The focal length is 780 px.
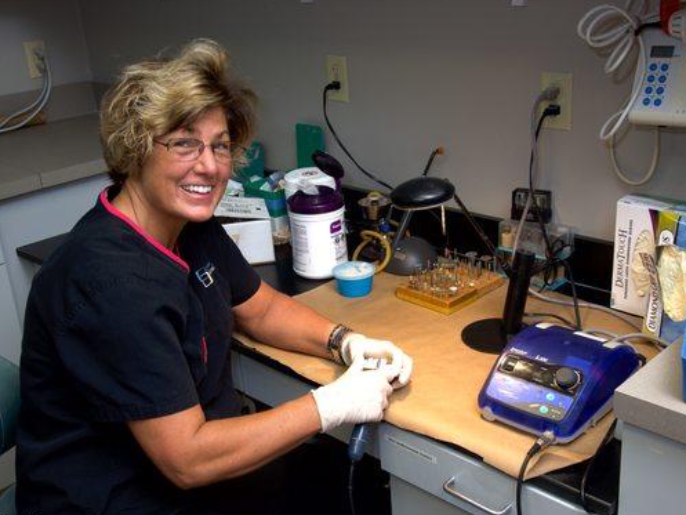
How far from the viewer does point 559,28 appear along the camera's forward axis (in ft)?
5.03

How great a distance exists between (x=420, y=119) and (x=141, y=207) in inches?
32.8

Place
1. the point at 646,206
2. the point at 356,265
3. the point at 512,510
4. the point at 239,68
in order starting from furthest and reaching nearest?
the point at 239,68, the point at 356,265, the point at 646,206, the point at 512,510

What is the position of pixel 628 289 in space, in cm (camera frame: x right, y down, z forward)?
(53, 6, 144)

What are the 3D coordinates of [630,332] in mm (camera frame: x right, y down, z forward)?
(515, 134, 1390)

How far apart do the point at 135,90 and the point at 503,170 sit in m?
0.86

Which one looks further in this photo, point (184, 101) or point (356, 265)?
point (356, 265)

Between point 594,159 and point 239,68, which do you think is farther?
point 239,68

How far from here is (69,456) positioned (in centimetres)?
124

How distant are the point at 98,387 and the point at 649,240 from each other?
0.95 m

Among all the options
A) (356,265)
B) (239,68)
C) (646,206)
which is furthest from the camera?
(239,68)

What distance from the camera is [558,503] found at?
3.46 feet

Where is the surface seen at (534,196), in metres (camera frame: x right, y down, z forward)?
(0.41, -0.13, 1.67)

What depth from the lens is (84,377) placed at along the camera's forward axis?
3.70 feet

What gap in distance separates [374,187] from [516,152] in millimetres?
456

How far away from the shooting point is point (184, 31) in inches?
94.8

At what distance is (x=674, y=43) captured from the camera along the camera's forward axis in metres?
1.35

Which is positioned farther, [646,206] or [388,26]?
[388,26]

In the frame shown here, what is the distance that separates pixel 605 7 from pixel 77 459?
1206 mm

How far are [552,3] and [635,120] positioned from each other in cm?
30

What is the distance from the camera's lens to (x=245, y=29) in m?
2.20

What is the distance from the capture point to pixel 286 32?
2097 mm

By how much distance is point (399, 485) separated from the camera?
1.31 metres
